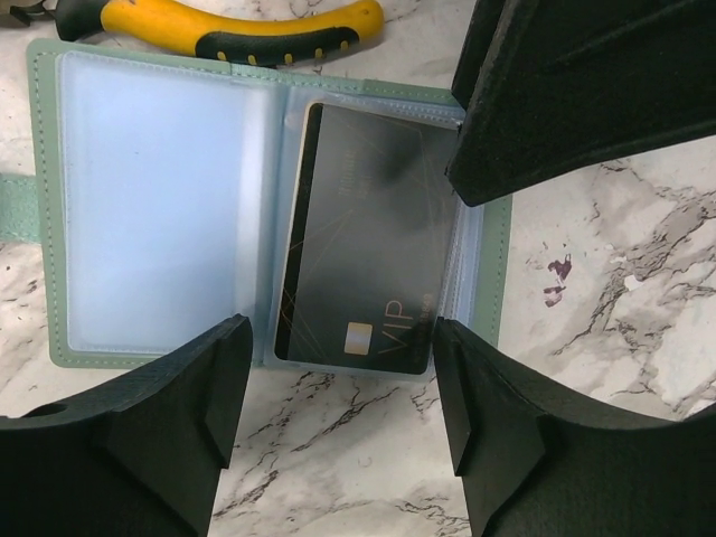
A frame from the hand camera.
The side of the gripper that the grey credit card at pixel x=376, y=200 is on is the right.
In camera coordinates, the grey credit card at pixel x=376, y=200 has a depth of 0.142 meters.
